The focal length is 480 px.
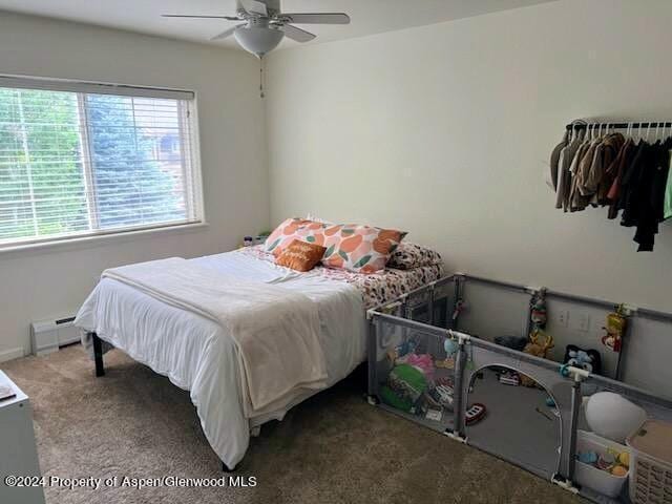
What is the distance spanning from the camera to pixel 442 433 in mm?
2543

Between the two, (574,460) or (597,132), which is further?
(597,132)

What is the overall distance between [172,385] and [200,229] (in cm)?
178

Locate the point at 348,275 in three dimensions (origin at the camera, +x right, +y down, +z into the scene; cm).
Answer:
(8, 16, 319)

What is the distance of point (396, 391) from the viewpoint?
2762mm

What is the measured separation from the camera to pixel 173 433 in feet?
8.37

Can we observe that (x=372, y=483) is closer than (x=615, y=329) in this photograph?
Yes

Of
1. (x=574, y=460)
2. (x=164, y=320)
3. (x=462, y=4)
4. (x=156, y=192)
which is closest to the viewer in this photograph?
(x=574, y=460)

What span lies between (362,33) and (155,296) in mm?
2574

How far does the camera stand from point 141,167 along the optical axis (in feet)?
13.3

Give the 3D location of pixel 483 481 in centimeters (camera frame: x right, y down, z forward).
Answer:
(67, 105, 219)

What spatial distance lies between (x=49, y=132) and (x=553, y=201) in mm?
3580

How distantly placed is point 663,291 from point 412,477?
1.87 meters

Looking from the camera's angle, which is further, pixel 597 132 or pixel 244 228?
pixel 244 228

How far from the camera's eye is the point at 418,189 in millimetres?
3811

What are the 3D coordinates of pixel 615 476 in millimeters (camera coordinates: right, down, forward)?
(1195, 957, 2047)

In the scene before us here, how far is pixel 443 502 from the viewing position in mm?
2066

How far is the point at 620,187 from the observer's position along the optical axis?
8.55 feet

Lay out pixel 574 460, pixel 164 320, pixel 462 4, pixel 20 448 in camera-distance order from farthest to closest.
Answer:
pixel 462 4 > pixel 164 320 > pixel 574 460 > pixel 20 448

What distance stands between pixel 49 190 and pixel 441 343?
3018 mm

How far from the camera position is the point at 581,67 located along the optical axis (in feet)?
9.62

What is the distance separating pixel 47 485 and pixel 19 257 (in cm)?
188

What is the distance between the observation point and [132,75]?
3805 millimetres
